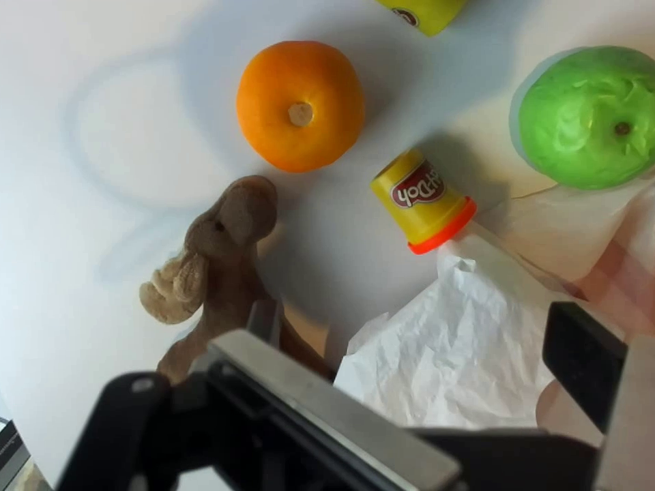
[request] Range to pixel column 210, row 298?
[reply] Approx. 33.5 centimetres.
[request] From where the camera is, is the crumpled white plastic bag near column 447, row 348 the more distant one compared to pixel column 411, row 258? Yes or no?
[reply] No.
[request] How much farther into the scene does pixel column 91, row 304 lie than pixel column 272, row 125?
[reply] Approx. 11.6 centimetres.
[request] Going by depth from the camera, is pixel column 441, row 286 the nearer one relative to pixel column 91, row 208? Yes or no?
[reply] Yes.
[request] the depth at pixel column 440, row 457?
[reply] Approx. 7.4 centimetres.
[request] need distance pixel column 441, row 286 to the crumpled white plastic bag near column 447, row 348
[reply] Approx. 3.4 centimetres.
